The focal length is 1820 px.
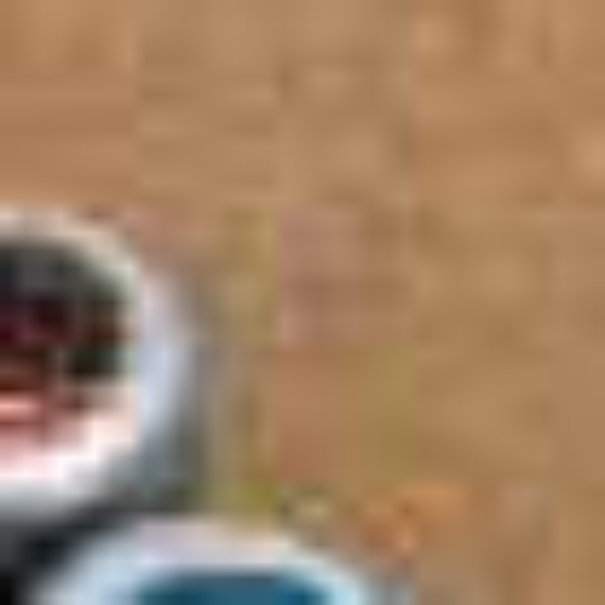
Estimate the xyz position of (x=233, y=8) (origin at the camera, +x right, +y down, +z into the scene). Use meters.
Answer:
(-0.016, -0.067, 0.419)

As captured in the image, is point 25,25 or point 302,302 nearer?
point 302,302

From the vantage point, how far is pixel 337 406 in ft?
1.14

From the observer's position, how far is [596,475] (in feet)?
1.13

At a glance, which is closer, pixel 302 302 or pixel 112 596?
pixel 112 596

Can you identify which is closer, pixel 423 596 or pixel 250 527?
pixel 250 527

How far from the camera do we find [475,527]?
333 millimetres

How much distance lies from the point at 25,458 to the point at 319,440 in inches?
2.72

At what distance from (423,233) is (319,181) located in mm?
25

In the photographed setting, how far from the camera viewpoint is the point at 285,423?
1.129 ft

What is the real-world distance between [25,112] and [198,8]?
0.169 ft

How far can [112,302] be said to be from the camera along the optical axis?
310 millimetres

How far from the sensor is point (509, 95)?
409 millimetres

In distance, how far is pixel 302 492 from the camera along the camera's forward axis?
1.096ft

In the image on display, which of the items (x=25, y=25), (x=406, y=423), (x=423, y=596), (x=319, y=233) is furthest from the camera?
(x=25, y=25)

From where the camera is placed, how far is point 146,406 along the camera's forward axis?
300mm

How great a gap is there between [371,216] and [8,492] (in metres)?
0.12

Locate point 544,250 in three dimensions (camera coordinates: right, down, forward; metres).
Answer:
(0.051, -0.011, 0.380)

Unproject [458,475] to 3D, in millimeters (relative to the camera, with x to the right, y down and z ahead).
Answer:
(29, 33, 340)

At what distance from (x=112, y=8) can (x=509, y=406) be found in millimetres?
135

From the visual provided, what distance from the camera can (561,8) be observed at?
1.411 feet

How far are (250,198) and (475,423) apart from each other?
0.233 ft

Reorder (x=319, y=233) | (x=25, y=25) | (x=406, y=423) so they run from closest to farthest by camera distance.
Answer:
1. (x=406, y=423)
2. (x=319, y=233)
3. (x=25, y=25)
